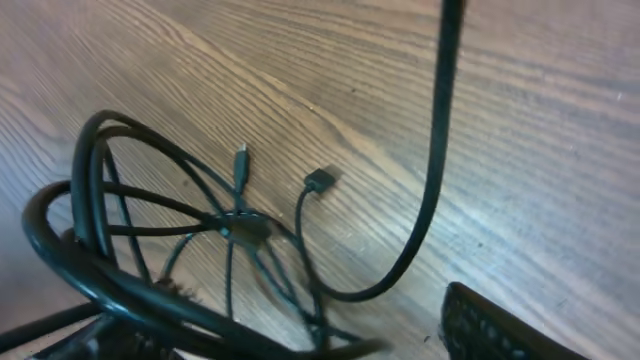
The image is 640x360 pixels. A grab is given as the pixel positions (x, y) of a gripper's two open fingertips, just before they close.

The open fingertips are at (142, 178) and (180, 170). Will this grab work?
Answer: No

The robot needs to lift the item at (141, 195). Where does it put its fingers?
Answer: [[131, 174], [150, 208]]

